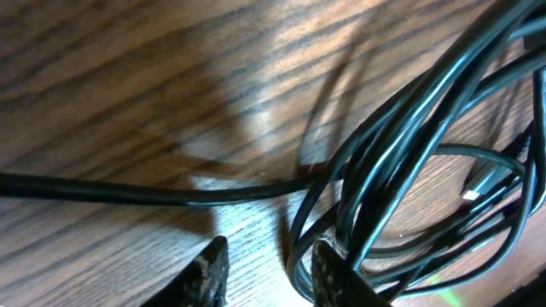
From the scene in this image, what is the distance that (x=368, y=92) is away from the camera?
0.097 metres

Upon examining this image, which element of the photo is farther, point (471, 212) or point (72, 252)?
point (471, 212)

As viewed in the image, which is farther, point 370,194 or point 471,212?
point 471,212

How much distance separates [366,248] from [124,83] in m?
0.085

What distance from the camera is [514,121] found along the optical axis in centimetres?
13.8

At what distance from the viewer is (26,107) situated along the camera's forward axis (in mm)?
64

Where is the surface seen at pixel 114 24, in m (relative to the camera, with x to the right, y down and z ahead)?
(-0.036, -0.030, 0.062)

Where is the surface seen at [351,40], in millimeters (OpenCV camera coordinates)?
(24, -35, 85)

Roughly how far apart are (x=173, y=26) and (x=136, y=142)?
0.032m

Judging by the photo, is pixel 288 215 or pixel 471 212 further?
pixel 471 212

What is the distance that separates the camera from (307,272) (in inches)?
5.04

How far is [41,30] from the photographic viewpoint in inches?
2.29

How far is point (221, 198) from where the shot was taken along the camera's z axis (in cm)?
8.9

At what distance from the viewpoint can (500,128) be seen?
0.446 feet

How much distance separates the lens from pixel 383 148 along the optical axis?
0.259 feet

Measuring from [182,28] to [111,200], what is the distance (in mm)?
50

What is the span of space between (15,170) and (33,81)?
24 mm

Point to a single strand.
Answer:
(129, 192)
